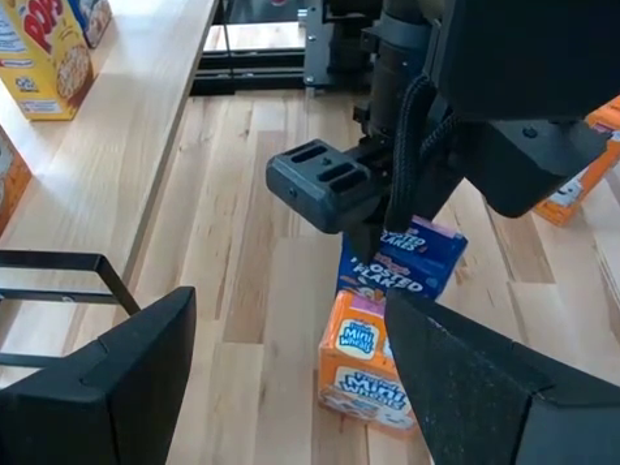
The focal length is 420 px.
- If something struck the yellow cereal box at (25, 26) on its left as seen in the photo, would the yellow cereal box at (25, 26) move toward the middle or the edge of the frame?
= the middle
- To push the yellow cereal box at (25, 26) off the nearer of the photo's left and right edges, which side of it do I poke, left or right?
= right
